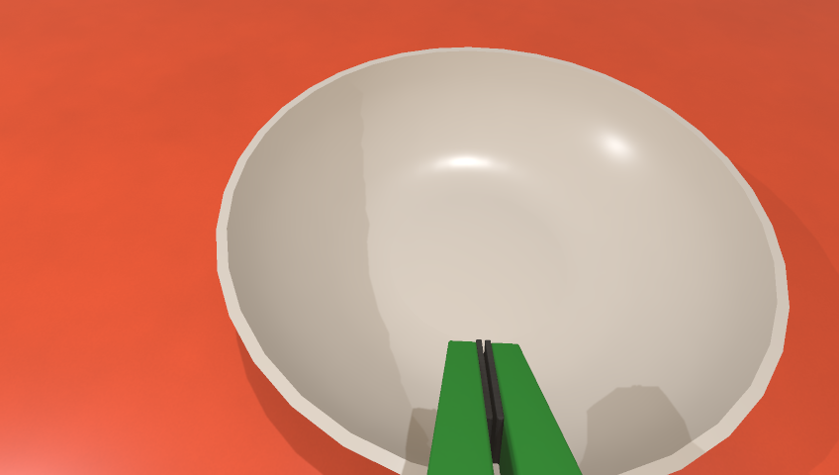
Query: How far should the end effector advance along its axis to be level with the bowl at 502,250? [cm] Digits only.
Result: 8.4
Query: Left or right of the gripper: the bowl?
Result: right
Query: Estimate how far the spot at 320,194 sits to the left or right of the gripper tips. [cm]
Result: left: 5.7
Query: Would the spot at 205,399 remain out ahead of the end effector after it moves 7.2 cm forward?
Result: Nope.
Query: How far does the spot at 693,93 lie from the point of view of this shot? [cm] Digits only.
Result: 24.7
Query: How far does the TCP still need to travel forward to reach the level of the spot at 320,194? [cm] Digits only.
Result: 8.6
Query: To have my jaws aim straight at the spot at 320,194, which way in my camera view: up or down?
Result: up
